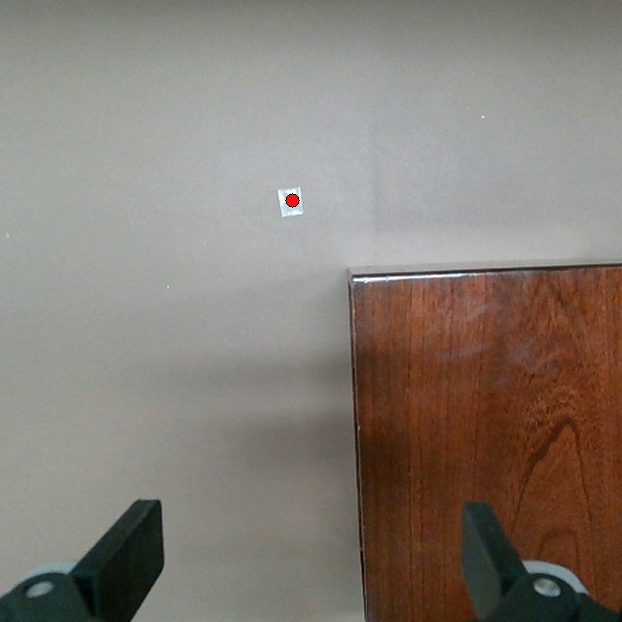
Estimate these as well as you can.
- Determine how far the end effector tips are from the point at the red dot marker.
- 44.5 cm
